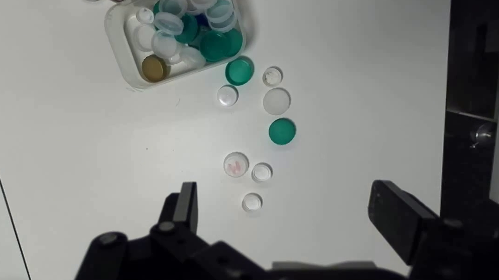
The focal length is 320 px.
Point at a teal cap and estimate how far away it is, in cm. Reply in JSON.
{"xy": [281, 130], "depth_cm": 48.1}
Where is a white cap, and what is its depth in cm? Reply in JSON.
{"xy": [236, 164], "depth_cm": 50.7}
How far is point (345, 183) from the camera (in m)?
0.497
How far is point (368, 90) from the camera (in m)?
0.458
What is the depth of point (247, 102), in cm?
48.6
